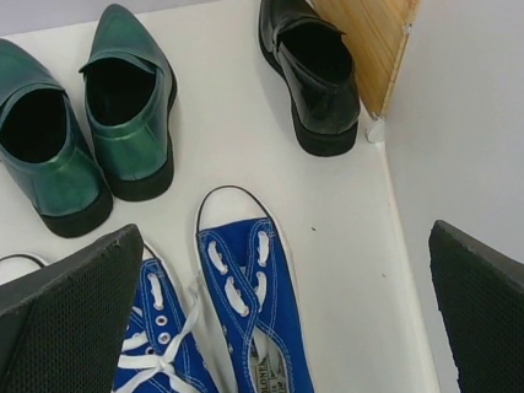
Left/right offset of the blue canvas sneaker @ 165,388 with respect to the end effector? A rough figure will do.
10 cm left, approximately.
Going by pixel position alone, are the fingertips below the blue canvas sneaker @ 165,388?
No.
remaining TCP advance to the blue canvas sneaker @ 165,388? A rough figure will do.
Looks like 3 cm.
